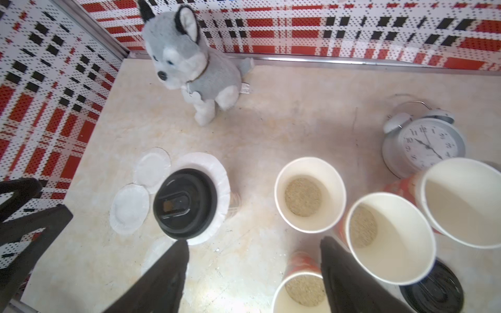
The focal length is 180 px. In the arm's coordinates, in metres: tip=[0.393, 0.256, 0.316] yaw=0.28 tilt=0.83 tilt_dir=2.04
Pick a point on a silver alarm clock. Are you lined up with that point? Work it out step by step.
Silver alarm clock: at (425, 146)
Spot straight below the gripper: (282, 230)
Offset right in the image ≈ 0.270 m
Offset up in the image ≈ 0.138 m
Image right, in the arm's axes = (cos(yaw), sin(yaw)) = (cos(0.28), sin(0.28)) = (0.961, 0.276)
Image up, in the arm's axes = (-sin(yaw), cos(yaw)) = (-0.276, 0.961)
Move = offset right * image right + offset up * image up = 0.270 * (0.961, 0.276) + 0.138 * (-0.276, 0.961) = (0.221, 0.207) m
New position = tip + move = (0.393, 0.256) + (0.221, 0.207) = (0.614, 0.463) m
Length of the move = sqrt(0.221^2 + 0.207^2) = 0.303 m
Lined up (within 0.02 m)? 0.303 >= 0.02, so no
